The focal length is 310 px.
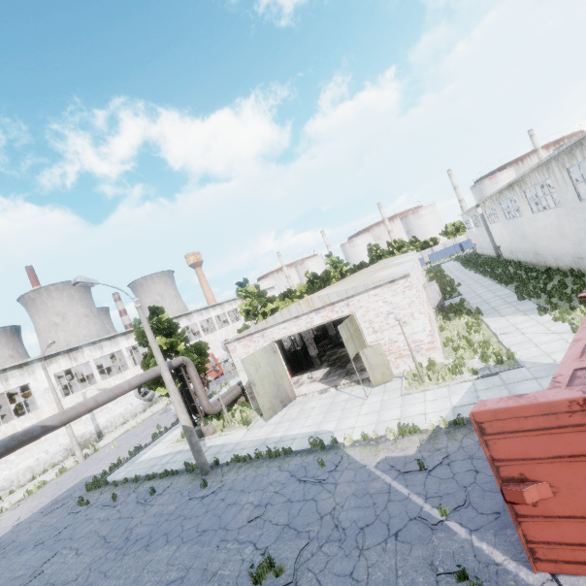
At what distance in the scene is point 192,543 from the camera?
1017cm

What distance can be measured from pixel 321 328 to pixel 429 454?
79.3 ft

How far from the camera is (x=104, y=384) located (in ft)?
112

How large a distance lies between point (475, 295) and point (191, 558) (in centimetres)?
2772

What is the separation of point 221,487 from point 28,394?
114 ft

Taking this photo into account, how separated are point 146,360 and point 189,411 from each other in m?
4.80

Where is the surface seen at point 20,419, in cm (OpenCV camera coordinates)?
(-2381, 1114, 2708)

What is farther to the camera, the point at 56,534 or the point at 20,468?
the point at 20,468

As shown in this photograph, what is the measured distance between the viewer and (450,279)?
132ft

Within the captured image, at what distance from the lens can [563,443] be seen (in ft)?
16.6

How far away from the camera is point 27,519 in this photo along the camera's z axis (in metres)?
18.2

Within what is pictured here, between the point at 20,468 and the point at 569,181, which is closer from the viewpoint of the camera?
the point at 569,181

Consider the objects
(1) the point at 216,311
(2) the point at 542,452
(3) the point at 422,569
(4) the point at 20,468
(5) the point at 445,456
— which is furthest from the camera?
(1) the point at 216,311

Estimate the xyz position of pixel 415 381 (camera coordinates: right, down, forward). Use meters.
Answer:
(6.06, 4.42, 15.36)

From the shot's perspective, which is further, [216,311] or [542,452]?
[216,311]

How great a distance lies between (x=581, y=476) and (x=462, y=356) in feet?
35.4

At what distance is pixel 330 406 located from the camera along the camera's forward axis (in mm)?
16651

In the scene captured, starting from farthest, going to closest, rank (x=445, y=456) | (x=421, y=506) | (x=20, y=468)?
1. (x=20, y=468)
2. (x=445, y=456)
3. (x=421, y=506)

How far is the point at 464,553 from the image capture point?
6.44 metres

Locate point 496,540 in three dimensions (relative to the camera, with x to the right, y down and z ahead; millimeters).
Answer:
(4190, 5128, 6420)

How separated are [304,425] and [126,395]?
28.9m

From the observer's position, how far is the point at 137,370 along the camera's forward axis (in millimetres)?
38254

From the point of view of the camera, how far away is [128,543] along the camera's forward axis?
458 inches
